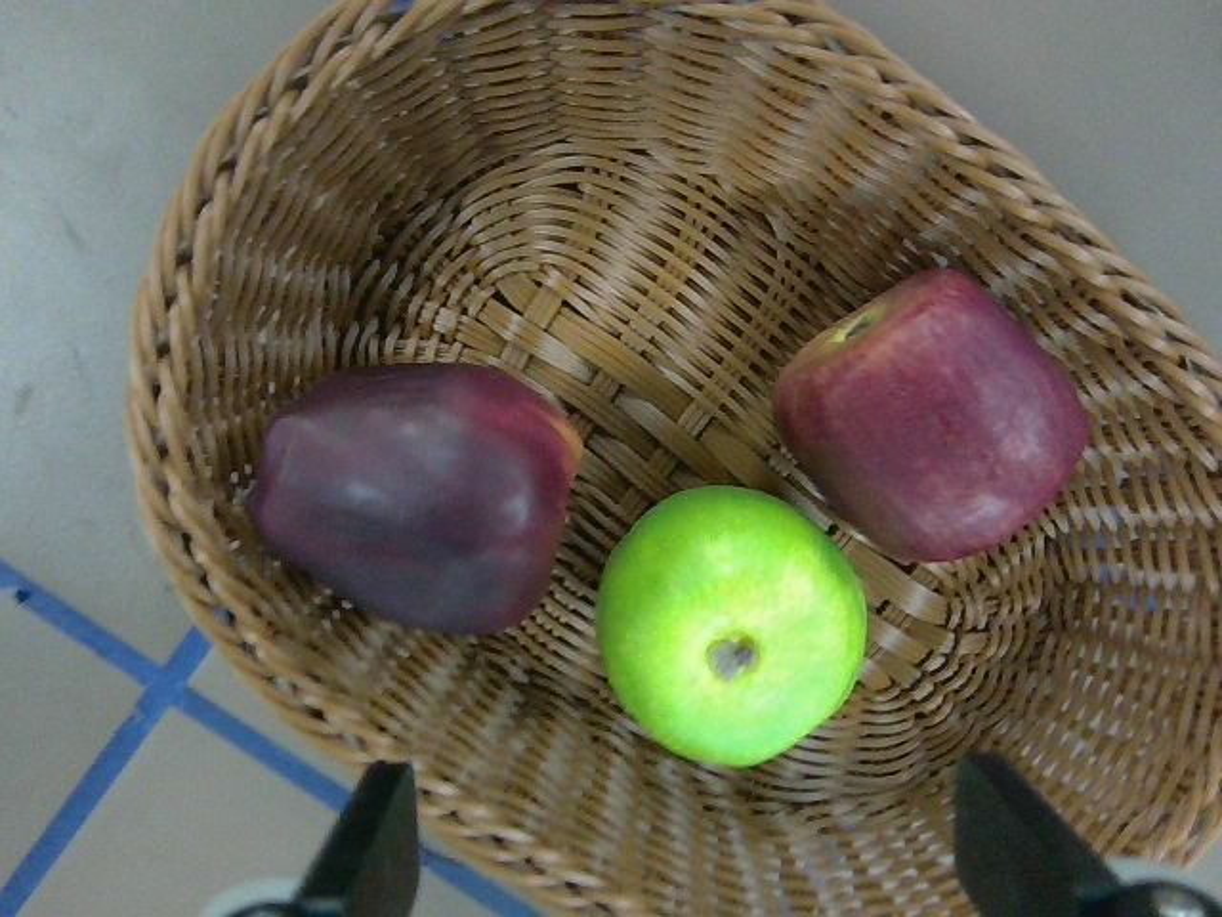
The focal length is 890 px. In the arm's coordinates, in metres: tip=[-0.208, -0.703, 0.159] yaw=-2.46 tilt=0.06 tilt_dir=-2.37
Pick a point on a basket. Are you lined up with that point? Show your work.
Basket: pixel (613, 201)
Going straight down, the gripper lands at: (640, 635)
Gap right in the picture ≈ -0.002 m
Gap up in the picture ≈ 0.126 m
Picture right, in the arm's axes = (cos(yaw), sin(yaw)) = (cos(-2.46), sin(-2.46)) = (-0.777, -0.630)
Picture up, in the arm's axes = (-sin(yaw), cos(yaw)) = (0.630, -0.777)
Move = gap right × picture right + gap up × picture up = -0.002 × (-0.777, -0.630) + 0.126 × (0.630, -0.777) = (0.081, -0.097) m
Goal = tip + move = (-0.208, -0.703) + (0.081, -0.097) = (-0.127, -0.800) m
Length of the move = √(0.081² + (-0.097)²) = 0.126 m
Lined up (within 0.02 m)? 0.126 ≥ 0.02, so no
